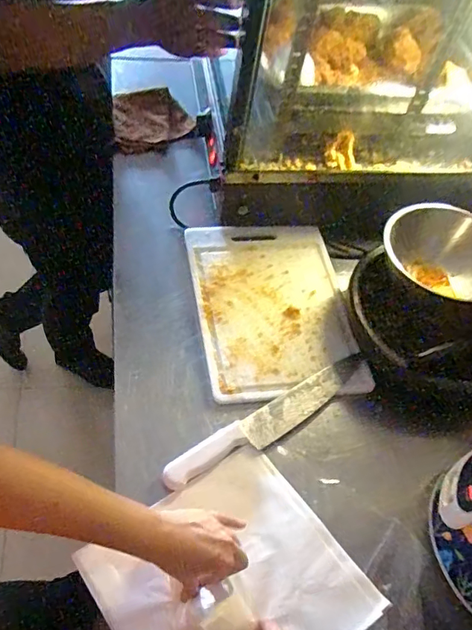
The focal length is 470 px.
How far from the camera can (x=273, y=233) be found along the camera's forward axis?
0.88 metres

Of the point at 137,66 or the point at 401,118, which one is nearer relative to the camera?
the point at 401,118

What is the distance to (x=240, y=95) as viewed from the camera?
0.71 m

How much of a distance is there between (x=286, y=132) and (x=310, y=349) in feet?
1.09

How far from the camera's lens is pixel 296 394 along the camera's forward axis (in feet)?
2.23

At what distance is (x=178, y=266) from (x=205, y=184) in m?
0.15

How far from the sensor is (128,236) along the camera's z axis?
85.5cm

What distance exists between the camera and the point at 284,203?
859 mm

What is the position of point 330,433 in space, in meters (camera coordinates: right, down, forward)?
(0.131, 0.171, 0.666)

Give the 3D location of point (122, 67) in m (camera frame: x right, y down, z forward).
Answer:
(-0.266, -0.547, 1.139)

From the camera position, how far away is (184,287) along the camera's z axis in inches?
30.66

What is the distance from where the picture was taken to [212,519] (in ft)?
1.57

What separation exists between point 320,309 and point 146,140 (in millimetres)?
516

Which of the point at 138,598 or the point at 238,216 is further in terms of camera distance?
the point at 238,216

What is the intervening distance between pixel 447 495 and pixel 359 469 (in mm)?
116

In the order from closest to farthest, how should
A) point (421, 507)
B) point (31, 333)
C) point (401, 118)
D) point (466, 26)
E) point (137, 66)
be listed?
point (421, 507) < point (466, 26) < point (401, 118) < point (137, 66) < point (31, 333)

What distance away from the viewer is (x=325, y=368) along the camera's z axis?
28.34 inches

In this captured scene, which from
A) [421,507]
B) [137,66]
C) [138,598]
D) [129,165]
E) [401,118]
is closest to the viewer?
[138,598]

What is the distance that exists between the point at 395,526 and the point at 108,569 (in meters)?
0.36

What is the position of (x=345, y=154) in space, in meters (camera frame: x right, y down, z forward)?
(0.164, -0.240, 0.810)

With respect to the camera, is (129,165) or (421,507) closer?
(421,507)

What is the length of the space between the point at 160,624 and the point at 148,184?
2.468ft

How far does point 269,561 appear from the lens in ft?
1.75
